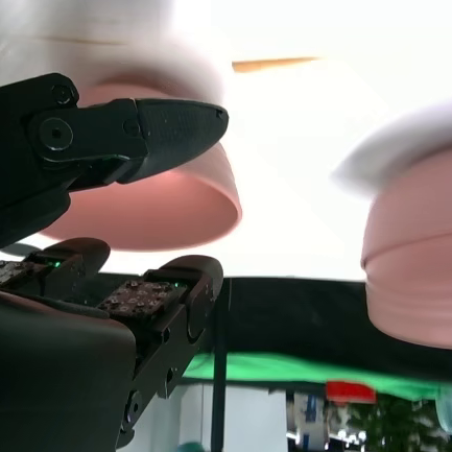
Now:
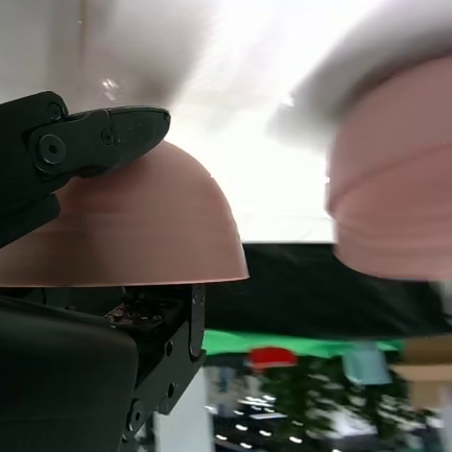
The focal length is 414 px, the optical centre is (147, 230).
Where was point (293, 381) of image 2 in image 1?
[390, 422]
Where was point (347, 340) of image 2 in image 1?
[435, 384]
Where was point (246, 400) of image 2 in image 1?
[337, 435]
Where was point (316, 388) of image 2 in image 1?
[417, 434]
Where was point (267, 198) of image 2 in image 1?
[328, 241]
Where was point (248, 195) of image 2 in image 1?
[309, 238]
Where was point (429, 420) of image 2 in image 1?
out of view
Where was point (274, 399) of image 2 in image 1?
[365, 437]
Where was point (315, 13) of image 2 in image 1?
[338, 112]
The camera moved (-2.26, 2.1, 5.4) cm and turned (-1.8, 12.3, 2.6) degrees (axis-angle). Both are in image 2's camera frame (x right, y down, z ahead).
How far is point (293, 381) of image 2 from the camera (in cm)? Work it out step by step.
Match in image 1: (390, 422)
Lens distortion: too large to triangulate
Estimated depth ≈ 342.4 cm
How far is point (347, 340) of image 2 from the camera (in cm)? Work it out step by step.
Match in image 1: (435, 384)
Lens distortion: too large to triangulate
Estimated depth ≈ 88.9 cm
